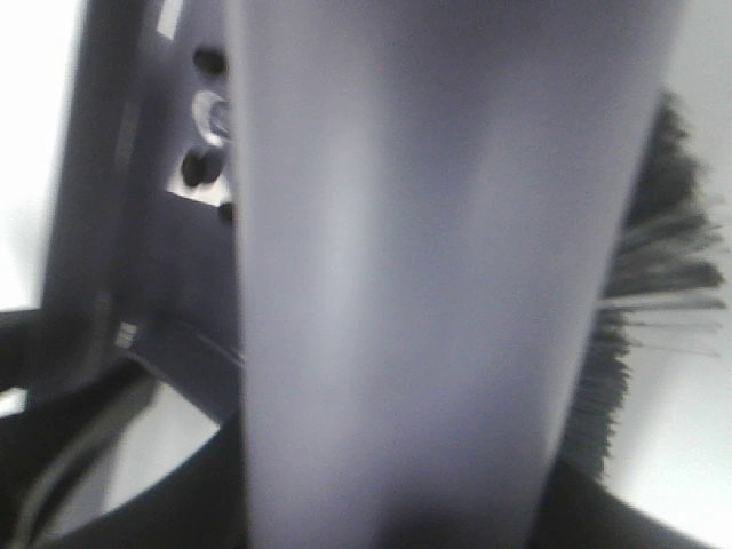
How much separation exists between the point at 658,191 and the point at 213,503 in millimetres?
104

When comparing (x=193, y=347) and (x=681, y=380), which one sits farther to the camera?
(x=193, y=347)

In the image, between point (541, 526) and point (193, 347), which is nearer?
point (541, 526)

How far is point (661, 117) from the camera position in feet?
0.38

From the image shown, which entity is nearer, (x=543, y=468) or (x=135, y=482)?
(x=543, y=468)

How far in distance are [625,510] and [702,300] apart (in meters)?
0.07

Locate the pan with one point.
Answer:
(125, 228)

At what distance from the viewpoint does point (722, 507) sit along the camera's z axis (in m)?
0.13

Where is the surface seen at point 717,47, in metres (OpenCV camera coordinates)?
(0.067, -0.040, 0.110)

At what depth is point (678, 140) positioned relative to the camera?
0.12 metres

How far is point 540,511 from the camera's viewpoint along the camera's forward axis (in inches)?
2.65

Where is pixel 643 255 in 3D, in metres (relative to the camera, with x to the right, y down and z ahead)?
(0.060, 0.000, 0.125)

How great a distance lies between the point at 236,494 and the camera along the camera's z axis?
71 mm

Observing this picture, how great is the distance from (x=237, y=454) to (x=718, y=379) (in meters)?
0.10

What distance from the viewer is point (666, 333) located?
0.420 feet

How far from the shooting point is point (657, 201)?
0.398ft

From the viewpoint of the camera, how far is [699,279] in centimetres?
12.2
